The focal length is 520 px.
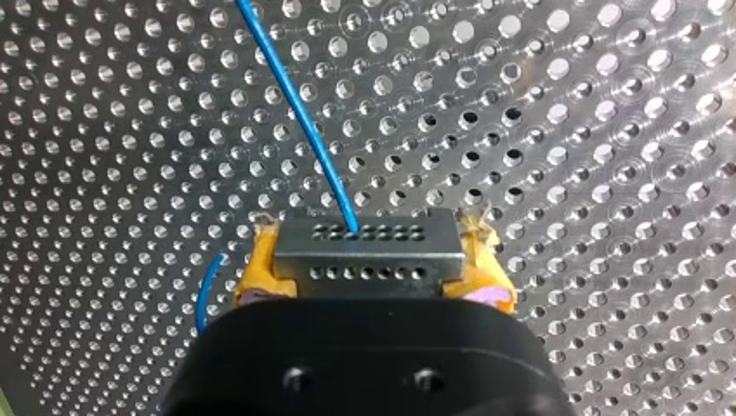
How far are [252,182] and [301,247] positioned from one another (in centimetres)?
18.7

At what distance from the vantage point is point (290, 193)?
294 millimetres

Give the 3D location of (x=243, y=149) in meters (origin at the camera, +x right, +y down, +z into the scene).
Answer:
(-0.068, -0.036, 0.291)

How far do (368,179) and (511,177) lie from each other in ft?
0.240

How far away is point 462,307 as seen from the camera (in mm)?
86

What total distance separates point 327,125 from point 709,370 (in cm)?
23.8

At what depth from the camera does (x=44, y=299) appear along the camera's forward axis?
1.305 feet

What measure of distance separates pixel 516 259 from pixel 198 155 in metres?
0.187

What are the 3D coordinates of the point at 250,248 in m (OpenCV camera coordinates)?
(-0.071, 0.022, 0.321)

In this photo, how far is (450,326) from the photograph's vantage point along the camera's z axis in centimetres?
8.1

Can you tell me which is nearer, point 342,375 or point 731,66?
point 342,375

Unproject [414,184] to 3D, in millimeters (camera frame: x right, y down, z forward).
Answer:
(25, -15, 273)

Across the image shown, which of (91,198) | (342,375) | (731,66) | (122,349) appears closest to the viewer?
(342,375)

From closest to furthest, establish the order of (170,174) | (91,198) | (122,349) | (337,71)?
(337,71), (170,174), (91,198), (122,349)

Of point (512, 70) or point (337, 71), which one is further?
point (337, 71)

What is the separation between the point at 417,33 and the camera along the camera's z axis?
0.238 metres

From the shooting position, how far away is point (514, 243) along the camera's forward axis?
27.1cm

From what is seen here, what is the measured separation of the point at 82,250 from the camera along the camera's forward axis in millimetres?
362

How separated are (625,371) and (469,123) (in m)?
0.165

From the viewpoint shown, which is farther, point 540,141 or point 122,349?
point 122,349

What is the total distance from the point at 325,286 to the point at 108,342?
34.6 cm

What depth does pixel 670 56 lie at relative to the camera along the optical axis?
215mm

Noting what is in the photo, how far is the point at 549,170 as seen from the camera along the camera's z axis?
249 millimetres
